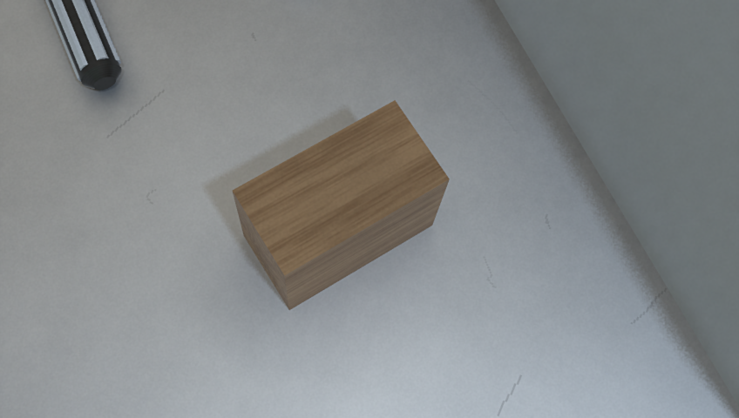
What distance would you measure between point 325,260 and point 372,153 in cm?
3.2

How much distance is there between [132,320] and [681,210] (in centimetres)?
16.5

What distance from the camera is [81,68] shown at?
0.297 meters

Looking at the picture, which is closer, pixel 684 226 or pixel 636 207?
pixel 684 226

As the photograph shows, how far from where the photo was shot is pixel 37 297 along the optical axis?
11.24 inches

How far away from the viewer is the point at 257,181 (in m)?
0.257

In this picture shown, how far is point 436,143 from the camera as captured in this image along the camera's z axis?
0.308 metres

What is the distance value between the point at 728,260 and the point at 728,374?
0.046 m

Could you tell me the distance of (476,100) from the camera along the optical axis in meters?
0.314

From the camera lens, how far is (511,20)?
0.321 meters

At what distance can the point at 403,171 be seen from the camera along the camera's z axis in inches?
10.22

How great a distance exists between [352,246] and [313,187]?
0.021 m

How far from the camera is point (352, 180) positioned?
258 millimetres

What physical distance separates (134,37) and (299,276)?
0.112m

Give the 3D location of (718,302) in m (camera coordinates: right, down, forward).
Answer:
(0.100, 0.027, 0.270)

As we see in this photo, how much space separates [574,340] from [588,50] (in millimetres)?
88

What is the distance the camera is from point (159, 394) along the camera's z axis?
0.278 meters

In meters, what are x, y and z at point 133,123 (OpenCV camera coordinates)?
(-0.076, -0.028, 0.305)

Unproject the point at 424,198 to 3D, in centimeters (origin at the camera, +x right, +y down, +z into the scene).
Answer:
(1.5, -0.3, 26.3)
